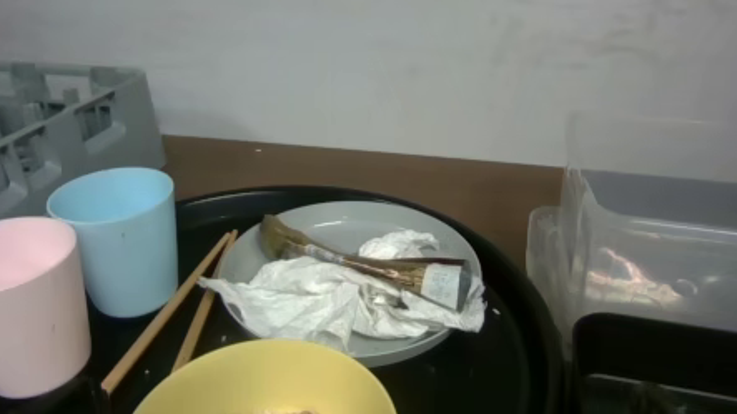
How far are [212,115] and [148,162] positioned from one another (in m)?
0.115

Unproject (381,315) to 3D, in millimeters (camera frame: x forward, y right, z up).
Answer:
(348, 8, -70)

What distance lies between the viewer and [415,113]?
604 millimetres

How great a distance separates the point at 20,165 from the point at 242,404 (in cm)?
26.3

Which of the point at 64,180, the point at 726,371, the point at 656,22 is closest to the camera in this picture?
the point at 726,371

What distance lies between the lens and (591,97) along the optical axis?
1.843ft

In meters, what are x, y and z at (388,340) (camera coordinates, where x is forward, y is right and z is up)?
(0.346, 0.013, -0.085)

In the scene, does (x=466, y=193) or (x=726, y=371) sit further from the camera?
(x=466, y=193)

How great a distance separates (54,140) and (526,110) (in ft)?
1.480

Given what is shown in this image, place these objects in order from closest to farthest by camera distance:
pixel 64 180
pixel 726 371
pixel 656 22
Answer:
pixel 726 371 → pixel 64 180 → pixel 656 22

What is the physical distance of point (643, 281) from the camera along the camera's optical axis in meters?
0.321

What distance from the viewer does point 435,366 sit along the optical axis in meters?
0.331

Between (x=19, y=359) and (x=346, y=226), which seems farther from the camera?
(x=346, y=226)

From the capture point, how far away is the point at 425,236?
0.421 meters

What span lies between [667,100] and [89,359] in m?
0.564

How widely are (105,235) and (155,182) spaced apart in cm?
6.3

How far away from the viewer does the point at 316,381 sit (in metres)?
0.283

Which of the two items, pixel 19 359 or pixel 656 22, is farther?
pixel 656 22

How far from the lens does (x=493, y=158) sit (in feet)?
2.007

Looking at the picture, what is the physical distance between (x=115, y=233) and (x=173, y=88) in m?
0.371

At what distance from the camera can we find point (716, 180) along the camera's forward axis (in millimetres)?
518

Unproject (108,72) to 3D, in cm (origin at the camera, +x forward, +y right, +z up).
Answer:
(56.4, -27.3, 14.2)

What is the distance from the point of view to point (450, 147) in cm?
61.4
